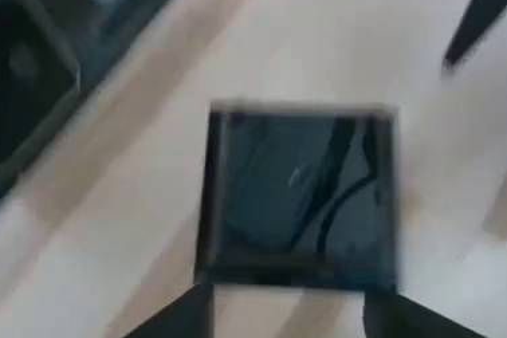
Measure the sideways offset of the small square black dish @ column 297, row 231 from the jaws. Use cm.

0.4 cm to the right

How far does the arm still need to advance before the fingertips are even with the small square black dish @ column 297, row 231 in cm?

2.8 cm

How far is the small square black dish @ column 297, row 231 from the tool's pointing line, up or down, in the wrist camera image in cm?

0.8 cm up

